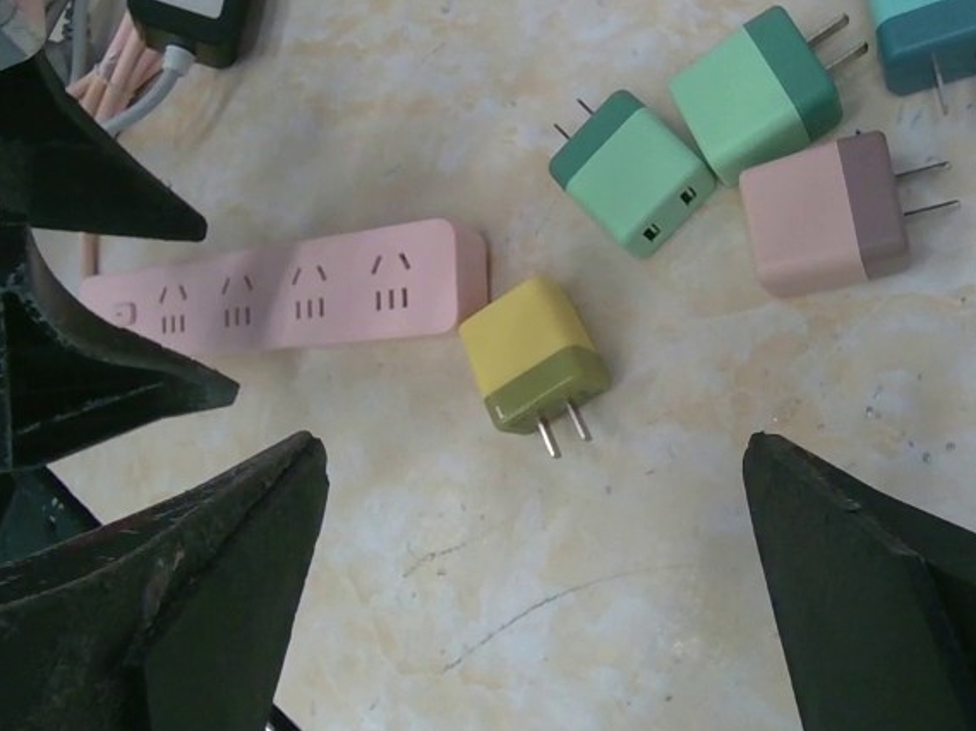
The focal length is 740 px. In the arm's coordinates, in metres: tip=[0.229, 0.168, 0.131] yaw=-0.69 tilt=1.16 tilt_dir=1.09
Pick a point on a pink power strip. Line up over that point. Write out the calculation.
Pink power strip: at (385, 283)
Where the gripper would land: (696, 482)
Gap right in the image ≈ -0.113 m
Gap up in the image ≈ 0.078 m
Image right, in the arm's axes = (cos(yaw), sin(yaw)) = (cos(-0.69), sin(-0.69)) = (0.771, -0.637)
Image up, in the arm's axes = (-sin(yaw), cos(yaw)) = (0.637, 0.771)
Move = gap right × image right + gap up × image up = -0.113 × (0.771, -0.637) + 0.078 × (0.637, 0.771) = (-0.037, 0.132) m
New position = tip + move = (0.229, 0.168) + (-0.037, 0.132) = (0.192, 0.300) m
Distance to move = √((-0.037)² + 0.132²) = 0.137 m
Lined up before the move (within 0.02 m)? 0.137 ≥ 0.02, so no
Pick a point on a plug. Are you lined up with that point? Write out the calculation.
Plug: at (541, 373)
Where the gripper would land: (696, 482)
Gap right in the image ≈ -0.046 m
Gap up in the image ≈ 0.037 m
Image right, in the arm's axes = (cos(yaw), sin(yaw)) = (cos(-0.69), sin(-0.69)) = (0.771, -0.637)
Image up, in the arm's axes = (-sin(yaw), cos(yaw)) = (0.637, 0.771)
Move = gap right × image right + gap up × image up = -0.046 × (0.771, -0.637) + 0.037 × (0.637, 0.771) = (-0.012, 0.058) m
New position = tip + move = (0.229, 0.168) + (-0.012, 0.058) = (0.217, 0.226) m
Distance to move = √((-0.012)² + 0.058²) = 0.059 m
Lined up (within 0.02 m)? 0.059 ≥ 0.02, so no
